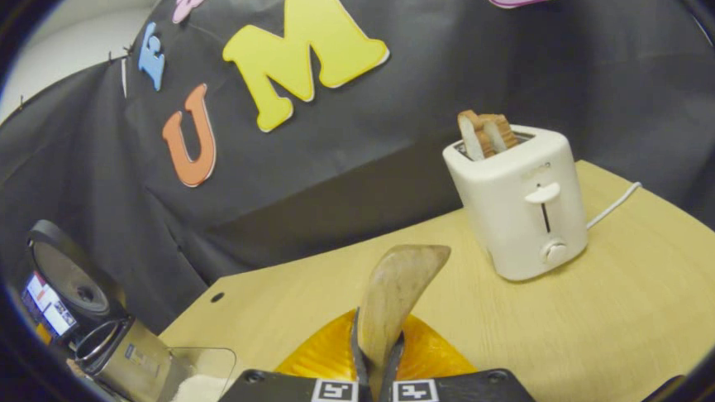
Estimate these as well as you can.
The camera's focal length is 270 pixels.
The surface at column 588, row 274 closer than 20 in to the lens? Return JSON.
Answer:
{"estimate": true}
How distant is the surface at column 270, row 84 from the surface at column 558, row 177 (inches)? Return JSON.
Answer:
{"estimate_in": 23.2}
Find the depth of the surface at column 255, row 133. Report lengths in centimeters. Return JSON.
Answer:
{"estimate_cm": 62.4}
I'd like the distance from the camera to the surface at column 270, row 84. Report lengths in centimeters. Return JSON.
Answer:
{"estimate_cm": 55.1}
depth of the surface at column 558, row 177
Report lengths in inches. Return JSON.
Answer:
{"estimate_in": 8.5}
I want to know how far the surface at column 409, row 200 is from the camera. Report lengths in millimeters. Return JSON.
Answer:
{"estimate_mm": 561}
